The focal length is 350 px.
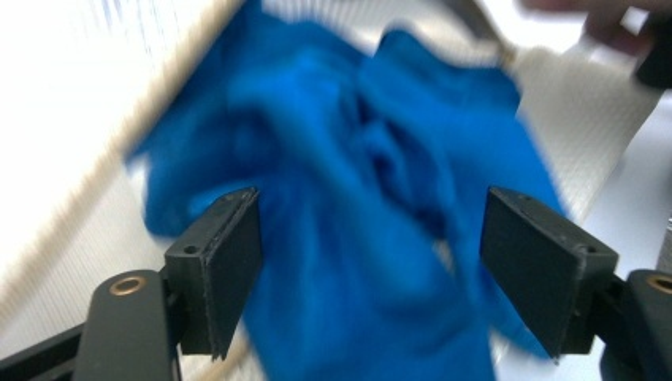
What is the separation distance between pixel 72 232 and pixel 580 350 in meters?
0.17

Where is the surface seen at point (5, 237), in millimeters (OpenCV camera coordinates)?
(-132, 19, 136)

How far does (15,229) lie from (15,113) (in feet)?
0.26

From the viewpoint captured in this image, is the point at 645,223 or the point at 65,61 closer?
the point at 645,223

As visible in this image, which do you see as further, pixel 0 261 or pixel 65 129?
pixel 65 129

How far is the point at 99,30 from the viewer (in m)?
0.23

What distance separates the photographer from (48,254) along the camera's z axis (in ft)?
0.44

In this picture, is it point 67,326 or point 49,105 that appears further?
point 49,105

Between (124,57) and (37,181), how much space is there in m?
0.10

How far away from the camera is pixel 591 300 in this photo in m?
0.07

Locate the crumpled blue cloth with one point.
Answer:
(357, 183)

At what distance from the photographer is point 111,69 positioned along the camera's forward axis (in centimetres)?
20.4

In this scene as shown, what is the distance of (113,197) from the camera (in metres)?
0.15

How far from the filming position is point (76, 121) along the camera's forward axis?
0.18m

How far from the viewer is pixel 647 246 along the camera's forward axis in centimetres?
14.4

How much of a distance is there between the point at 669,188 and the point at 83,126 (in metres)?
0.29

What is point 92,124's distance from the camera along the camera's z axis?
0.18m

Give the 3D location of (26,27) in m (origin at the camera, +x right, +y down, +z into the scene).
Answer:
(-0.205, -0.107, 0.226)
